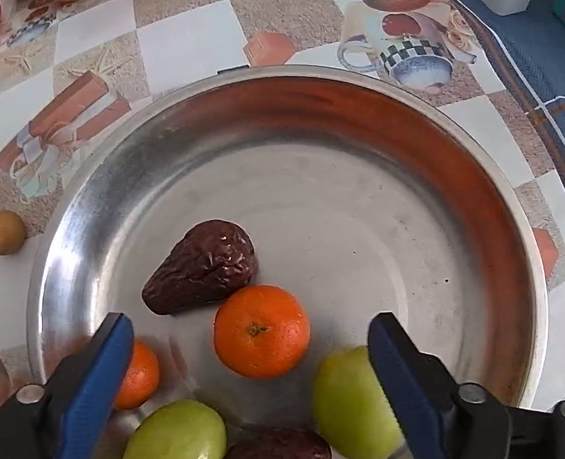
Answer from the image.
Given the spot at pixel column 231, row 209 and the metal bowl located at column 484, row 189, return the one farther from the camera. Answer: the spot at pixel column 231, row 209
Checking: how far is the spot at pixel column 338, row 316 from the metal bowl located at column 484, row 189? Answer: 9cm
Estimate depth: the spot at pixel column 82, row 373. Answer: 7cm
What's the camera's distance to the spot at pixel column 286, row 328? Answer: 14cm
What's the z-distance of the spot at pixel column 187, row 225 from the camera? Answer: 18cm
